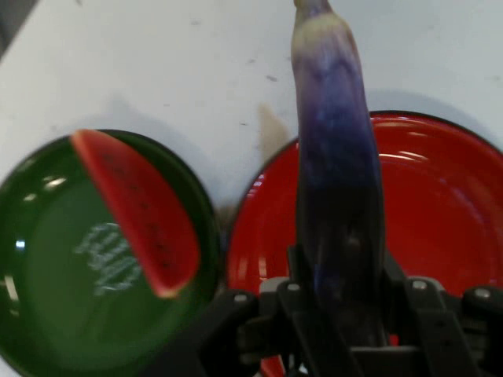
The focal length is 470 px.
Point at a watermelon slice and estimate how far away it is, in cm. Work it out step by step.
Location: (141, 207)
Edges: (105, 135), (186, 282)
Span in the image = √((186 - 105)² + (282 - 135)²) = 168 px
True span ≈ 13.8 cm
Depth = focal length × true span / span in the image = 470 × 13.8 / 168 = 38.6 cm
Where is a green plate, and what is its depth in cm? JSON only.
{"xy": [55, 275], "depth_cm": 43.2}
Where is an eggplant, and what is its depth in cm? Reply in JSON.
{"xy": [336, 158], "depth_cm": 16.1}
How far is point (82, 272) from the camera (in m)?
0.428
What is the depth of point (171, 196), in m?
0.411
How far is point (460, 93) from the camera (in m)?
0.410
